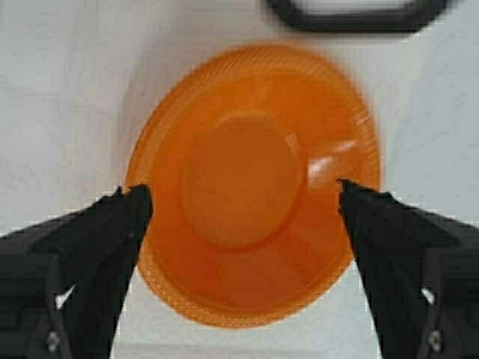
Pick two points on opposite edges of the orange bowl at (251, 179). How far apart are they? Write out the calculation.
True size: about 18.1 cm
Opposite edges: (200, 321), (299, 48)
Size in the image = sqrt((299 - 200)^2 + (321 - 48)^2) = 290 px
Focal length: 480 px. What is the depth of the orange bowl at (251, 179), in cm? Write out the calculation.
Depth = focal length * true size / size in the image = 480 * 18.1 / 290 = 30.0 cm
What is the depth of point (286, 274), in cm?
32.9
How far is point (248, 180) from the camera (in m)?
0.317
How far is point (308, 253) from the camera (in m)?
0.333
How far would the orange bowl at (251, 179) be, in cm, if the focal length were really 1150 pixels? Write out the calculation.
Depth = focal length * true size / size in the image = 1150 * 18.1 / 290 = 71.8 cm
